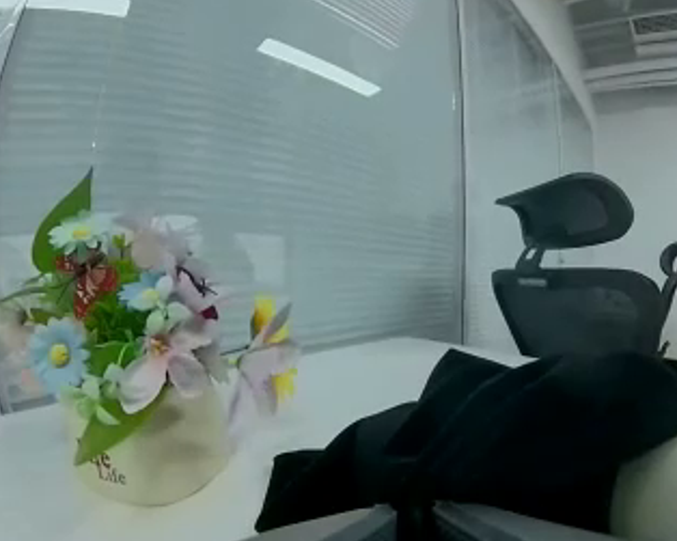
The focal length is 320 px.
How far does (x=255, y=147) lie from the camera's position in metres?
0.597

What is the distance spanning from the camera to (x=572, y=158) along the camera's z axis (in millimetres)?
1881

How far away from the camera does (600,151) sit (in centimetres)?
235.5

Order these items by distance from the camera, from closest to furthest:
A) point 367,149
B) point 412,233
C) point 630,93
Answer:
point 367,149, point 412,233, point 630,93

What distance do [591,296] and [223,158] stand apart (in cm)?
73.2

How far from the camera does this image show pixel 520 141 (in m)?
1.299

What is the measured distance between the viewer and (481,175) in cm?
106.4

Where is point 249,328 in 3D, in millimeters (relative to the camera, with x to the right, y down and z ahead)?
(-163, 101, 581)

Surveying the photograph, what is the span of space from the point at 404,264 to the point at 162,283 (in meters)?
0.701

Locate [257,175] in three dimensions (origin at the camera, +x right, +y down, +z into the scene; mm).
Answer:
(-147, -173, 600)

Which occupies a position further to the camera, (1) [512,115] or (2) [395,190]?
(1) [512,115]

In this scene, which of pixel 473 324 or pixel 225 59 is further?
pixel 473 324

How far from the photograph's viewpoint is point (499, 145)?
3.808ft

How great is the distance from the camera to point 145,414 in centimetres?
15.6

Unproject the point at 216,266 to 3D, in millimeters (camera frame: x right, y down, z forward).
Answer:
(-205, -11, 552)

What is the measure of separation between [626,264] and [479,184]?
2253mm

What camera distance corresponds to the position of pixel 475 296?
1.012 meters

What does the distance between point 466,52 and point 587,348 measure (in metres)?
1.080

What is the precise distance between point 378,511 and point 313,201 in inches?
24.78

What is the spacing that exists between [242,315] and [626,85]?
3.382m

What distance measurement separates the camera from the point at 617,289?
46.5cm

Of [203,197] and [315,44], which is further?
[315,44]

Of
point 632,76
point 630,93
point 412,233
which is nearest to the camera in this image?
point 412,233
